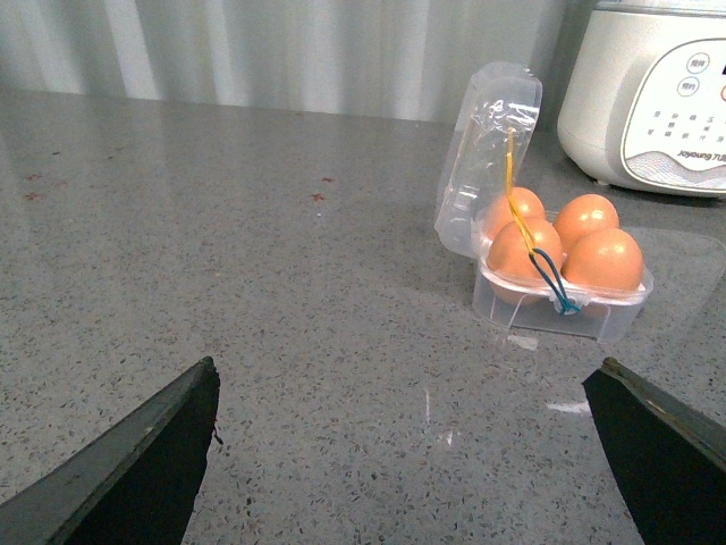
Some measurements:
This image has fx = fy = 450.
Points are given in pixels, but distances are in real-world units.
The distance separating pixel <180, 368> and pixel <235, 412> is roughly 1.7 in.
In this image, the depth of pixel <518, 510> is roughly 7.1 in.
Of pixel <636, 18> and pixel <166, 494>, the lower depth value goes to pixel <166, 494>.
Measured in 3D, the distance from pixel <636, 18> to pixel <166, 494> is 20.8 in.
